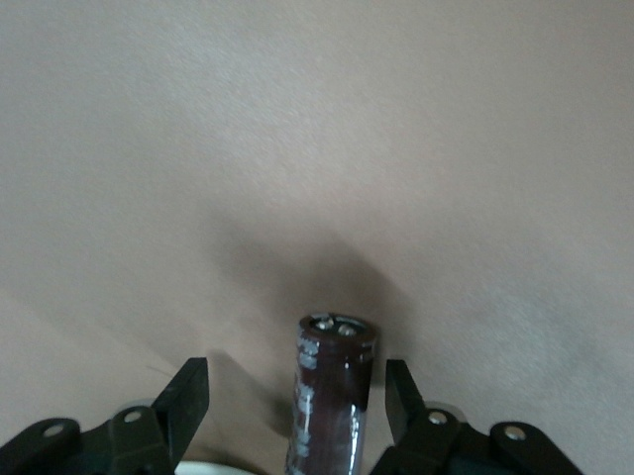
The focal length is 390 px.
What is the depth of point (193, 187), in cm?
15.5
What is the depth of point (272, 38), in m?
0.145
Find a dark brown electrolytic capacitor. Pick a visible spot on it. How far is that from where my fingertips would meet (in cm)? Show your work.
Where the fingertips would meet: pixel (296, 386), depth ≈ 16.4 cm
Dark brown electrolytic capacitor: pixel (335, 343), depth ≈ 12.6 cm
Forward = object depth - fingertip depth = 12.6 - 16.4 = -3.8 cm
Right of the fingertips ≈ 1.5 cm
Down from the fingertips ≈ -2.9 cm
Straight-line distance = √(forward² + right² + down²) = √((-3.8)² + 1.5² + (-2.9)²) = 5.0 cm
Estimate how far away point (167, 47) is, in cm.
14.8
